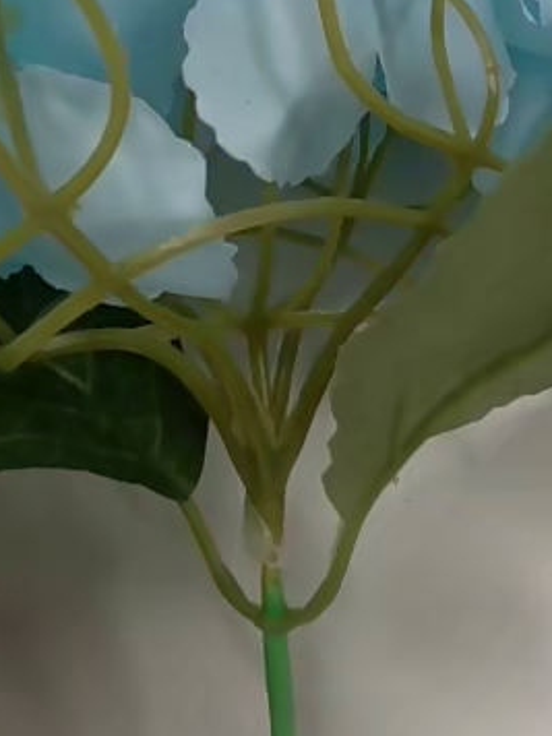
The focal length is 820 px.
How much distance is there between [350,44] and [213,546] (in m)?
0.088

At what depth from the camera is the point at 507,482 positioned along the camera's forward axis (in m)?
0.132

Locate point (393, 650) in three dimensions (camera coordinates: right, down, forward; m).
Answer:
(0.020, 0.048, 0.136)

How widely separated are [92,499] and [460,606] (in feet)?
0.219

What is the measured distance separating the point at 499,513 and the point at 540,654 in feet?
0.079

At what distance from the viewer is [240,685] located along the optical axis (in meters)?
0.142

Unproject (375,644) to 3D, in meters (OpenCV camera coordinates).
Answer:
(0.017, 0.047, 0.137)

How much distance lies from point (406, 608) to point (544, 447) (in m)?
0.036

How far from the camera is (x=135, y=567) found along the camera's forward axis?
0.478 feet

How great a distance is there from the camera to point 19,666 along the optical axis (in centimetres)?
15.0

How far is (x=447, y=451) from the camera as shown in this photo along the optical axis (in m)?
0.134

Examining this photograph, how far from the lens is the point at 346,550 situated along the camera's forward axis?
0.135 m

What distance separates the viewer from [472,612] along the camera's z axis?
0.438 feet

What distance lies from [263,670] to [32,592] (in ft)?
0.145

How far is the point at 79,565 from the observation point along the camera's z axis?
148 mm

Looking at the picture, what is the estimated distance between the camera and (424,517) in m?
0.135

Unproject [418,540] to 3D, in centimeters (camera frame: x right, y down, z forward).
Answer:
(2.4, 2.9, 13.5)
